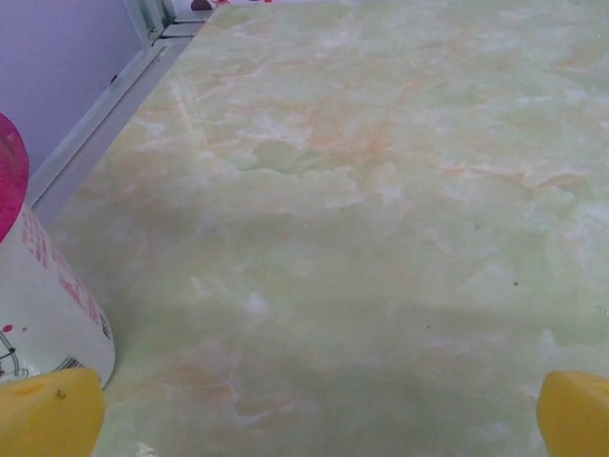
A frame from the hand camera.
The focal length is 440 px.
distance from camera to point (67, 383): 8 cm
depth to point (153, 95): 32 cm
lens-to-point (294, 40) distance: 35 cm
